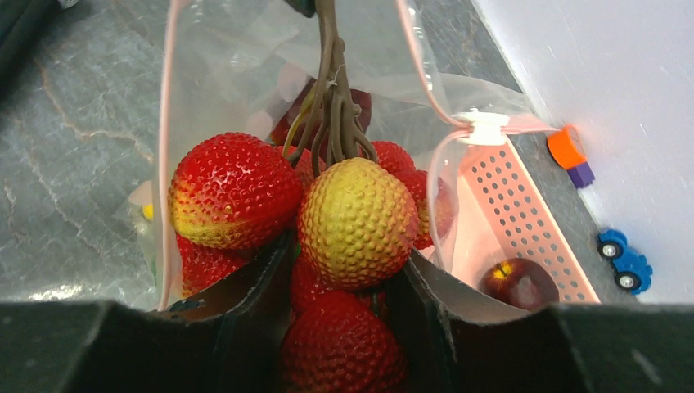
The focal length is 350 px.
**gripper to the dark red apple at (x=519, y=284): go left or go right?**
right

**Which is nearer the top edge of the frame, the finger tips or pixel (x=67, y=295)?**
the finger tips

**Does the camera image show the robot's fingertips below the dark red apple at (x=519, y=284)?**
no

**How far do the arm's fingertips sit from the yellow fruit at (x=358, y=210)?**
5.0 cm

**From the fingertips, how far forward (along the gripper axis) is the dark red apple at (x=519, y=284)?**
8.2 cm

